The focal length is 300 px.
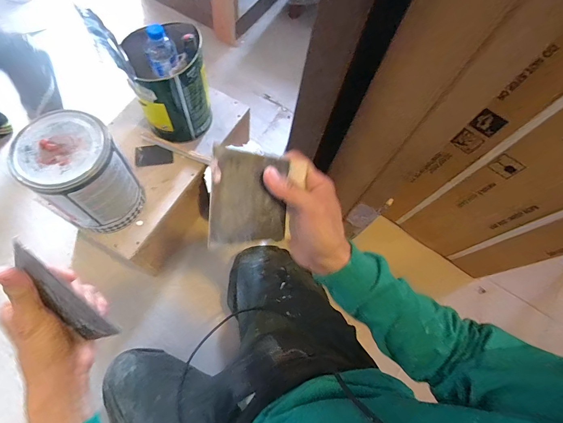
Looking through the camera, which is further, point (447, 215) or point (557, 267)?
point (557, 267)

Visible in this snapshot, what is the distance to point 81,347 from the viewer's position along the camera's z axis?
292 mm

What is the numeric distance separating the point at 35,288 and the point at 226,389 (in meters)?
0.386

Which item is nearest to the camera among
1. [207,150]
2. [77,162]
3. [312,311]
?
[77,162]

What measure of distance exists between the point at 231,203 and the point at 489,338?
0.317 meters

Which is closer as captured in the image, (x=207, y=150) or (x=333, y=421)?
(x=333, y=421)

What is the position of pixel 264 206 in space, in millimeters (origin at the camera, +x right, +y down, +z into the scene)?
(-18, -5, 307)

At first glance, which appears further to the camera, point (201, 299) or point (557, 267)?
point (557, 267)

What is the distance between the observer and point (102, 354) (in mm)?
750

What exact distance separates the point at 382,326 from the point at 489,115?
454 mm

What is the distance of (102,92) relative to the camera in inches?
53.76

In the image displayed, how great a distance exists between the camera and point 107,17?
4.080ft

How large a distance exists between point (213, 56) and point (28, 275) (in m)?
1.137

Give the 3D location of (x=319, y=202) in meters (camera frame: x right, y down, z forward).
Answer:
(0.036, -0.008, 0.299)

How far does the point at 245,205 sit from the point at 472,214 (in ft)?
2.355

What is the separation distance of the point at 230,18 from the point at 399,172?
81.7 centimetres

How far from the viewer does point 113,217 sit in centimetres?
60.6

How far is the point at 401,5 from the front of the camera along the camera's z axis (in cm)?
31.7

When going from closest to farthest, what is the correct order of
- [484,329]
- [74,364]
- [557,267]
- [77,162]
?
[74,364]
[484,329]
[77,162]
[557,267]

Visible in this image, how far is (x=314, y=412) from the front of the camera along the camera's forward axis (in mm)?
420

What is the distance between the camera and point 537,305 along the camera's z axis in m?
0.952

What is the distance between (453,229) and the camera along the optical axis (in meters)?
0.871

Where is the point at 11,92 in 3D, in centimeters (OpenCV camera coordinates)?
(-82.5, -36.5, 87.9)
